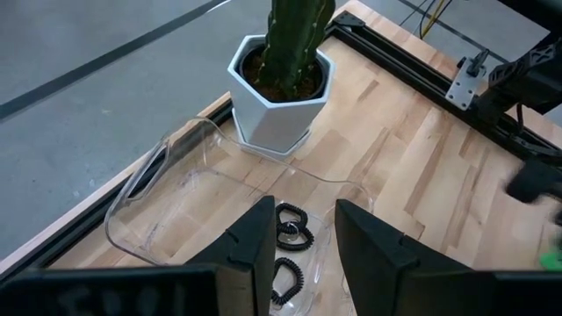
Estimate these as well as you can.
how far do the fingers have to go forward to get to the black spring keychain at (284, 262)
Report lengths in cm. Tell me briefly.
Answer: About 21.5 cm along the axis.
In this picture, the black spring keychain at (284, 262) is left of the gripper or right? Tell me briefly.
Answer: I'm going with left.
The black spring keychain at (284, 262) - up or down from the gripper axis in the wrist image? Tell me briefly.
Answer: Down, as the camera sees it.
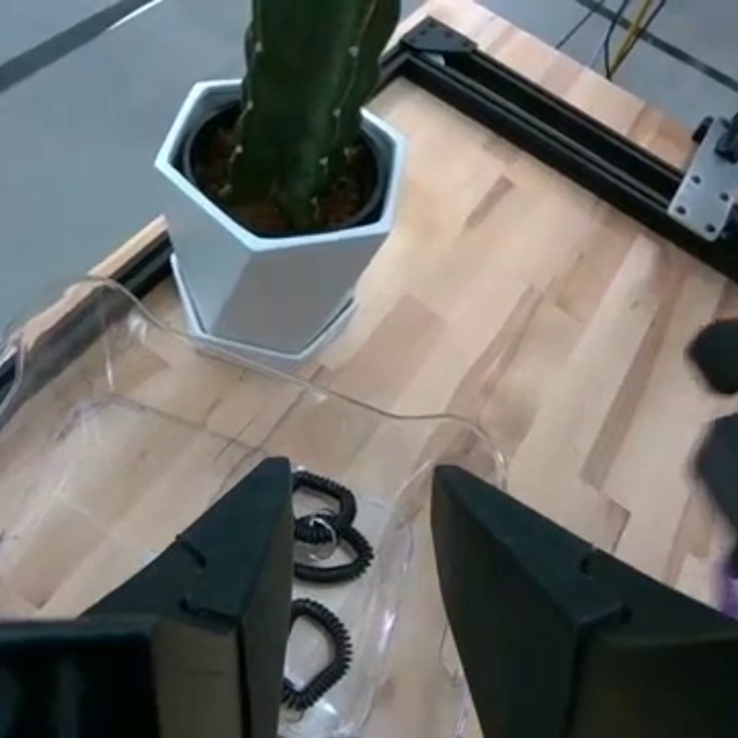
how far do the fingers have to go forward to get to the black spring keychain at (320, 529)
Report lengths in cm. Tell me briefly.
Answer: About 25.1 cm along the axis.
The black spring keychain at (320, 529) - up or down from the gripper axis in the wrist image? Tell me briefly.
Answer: Down, as the camera sees it.
